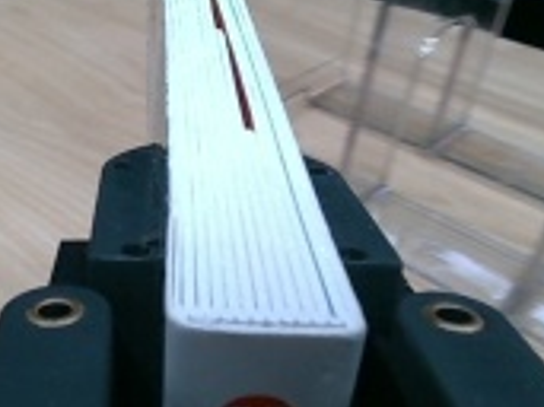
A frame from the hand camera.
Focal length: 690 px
Question: how far away is pixel [77, 100] from the camera in this shot
A: 0.234 metres
B: 0.389 metres
Answer: B

Question: Determine whether pixel [144, 389] or pixel [329, 68] is closer to the camera.
A: pixel [329, 68]
B: pixel [144, 389]
Answer: B

Question: Check whether the distance from the camera to pixel [132, 81] is below 0.2 metres.
A: Yes
B: No
Answer: B

